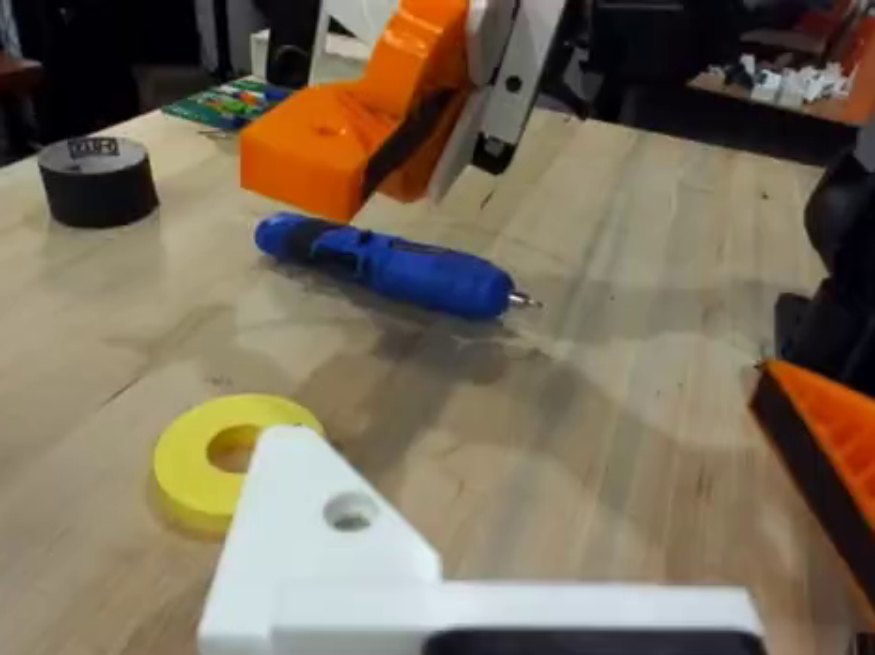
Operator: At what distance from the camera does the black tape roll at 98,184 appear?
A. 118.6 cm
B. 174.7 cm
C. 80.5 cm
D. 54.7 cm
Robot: D.
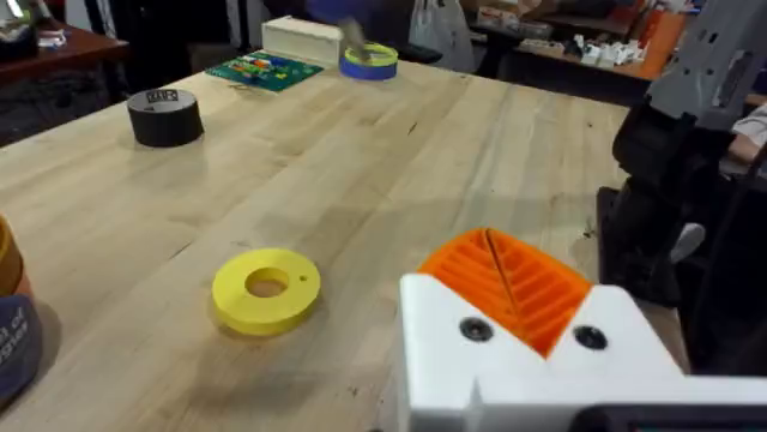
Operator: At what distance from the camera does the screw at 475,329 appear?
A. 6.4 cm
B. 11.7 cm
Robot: B.
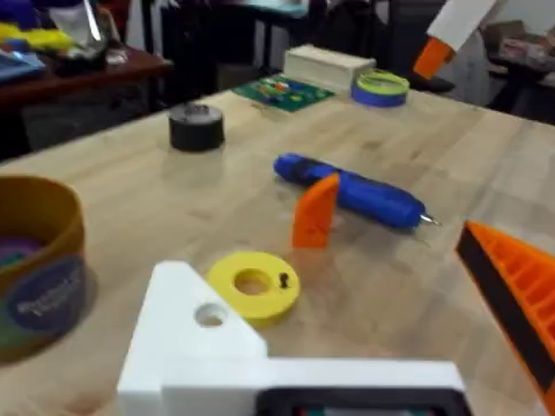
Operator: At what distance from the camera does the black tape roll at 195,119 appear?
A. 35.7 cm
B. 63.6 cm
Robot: B.
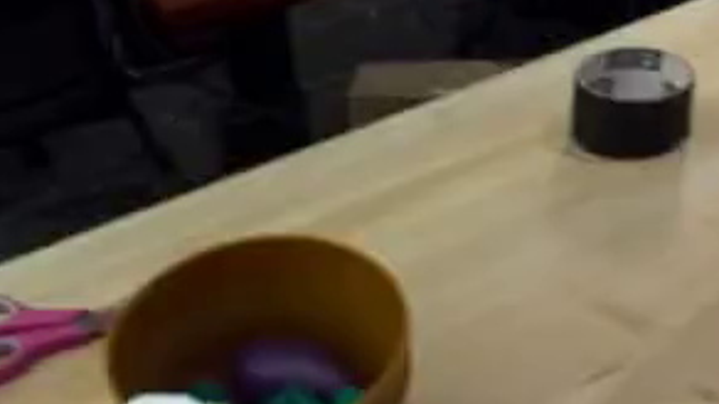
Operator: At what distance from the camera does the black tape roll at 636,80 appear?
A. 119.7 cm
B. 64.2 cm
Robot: B.
